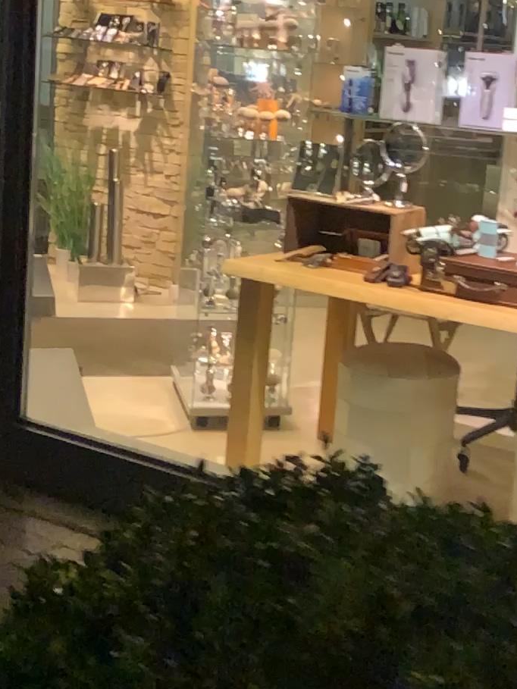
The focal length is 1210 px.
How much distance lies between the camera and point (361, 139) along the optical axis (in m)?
4.04

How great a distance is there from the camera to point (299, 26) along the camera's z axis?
436cm

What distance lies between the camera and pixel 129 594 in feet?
3.81

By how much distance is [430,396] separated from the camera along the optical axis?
13.0 feet

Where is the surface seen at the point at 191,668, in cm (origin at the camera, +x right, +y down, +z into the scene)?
(-6, 27, 106)

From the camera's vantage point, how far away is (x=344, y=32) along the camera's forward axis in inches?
170

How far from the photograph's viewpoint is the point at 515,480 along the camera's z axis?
367 cm

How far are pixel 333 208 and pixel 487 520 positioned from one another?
274 cm

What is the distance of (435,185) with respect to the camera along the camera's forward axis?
430 centimetres

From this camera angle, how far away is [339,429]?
3926mm

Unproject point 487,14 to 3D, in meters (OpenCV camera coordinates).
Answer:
(0.80, -1.16, 4.14)

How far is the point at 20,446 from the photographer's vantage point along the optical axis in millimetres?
4004

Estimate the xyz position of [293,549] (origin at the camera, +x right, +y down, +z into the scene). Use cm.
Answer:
(3, 19, 117)
